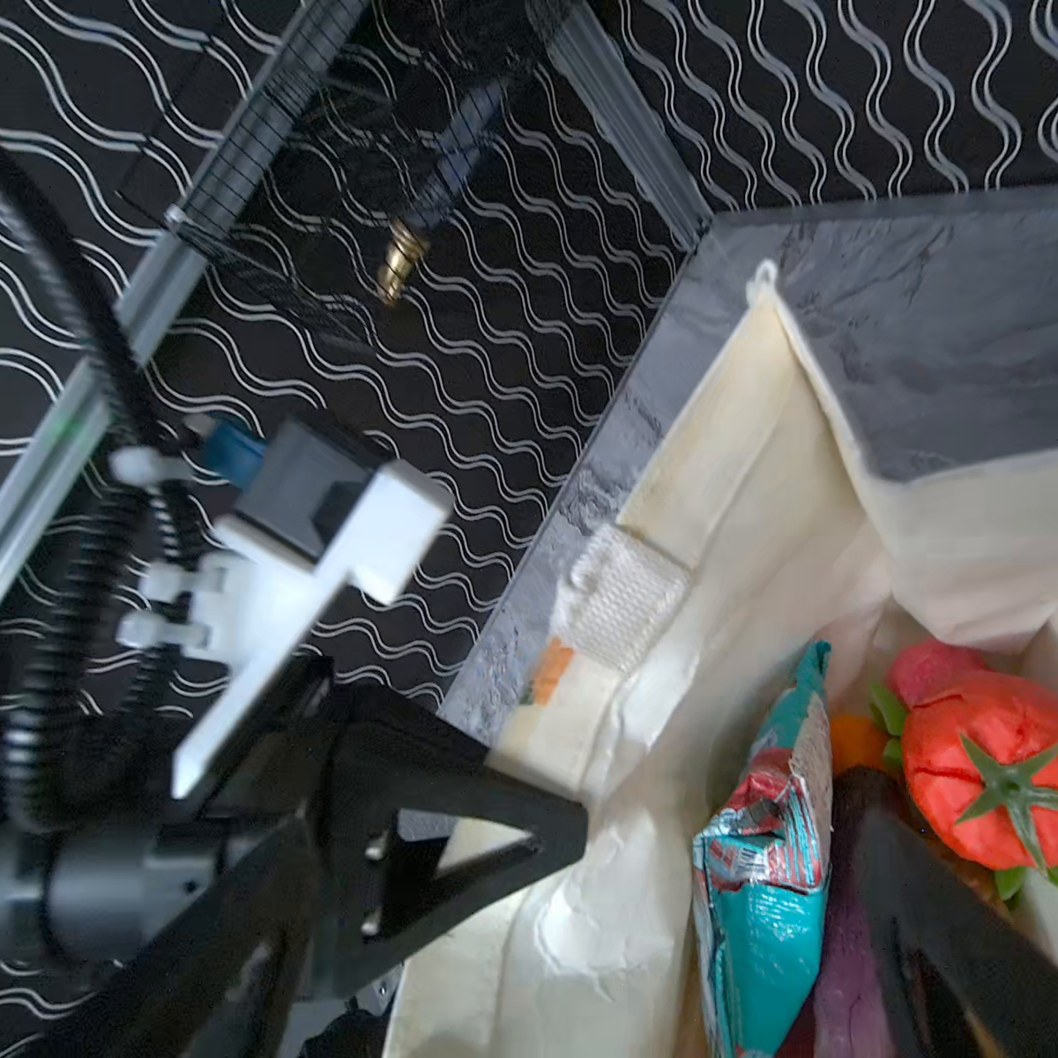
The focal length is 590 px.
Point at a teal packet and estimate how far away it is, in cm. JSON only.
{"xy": [764, 880], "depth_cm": 24.1}
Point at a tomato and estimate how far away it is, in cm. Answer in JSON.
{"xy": [1002, 778], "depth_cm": 23.8}
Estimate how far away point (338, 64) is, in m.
0.47
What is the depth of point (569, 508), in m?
0.64
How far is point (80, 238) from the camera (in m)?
0.41
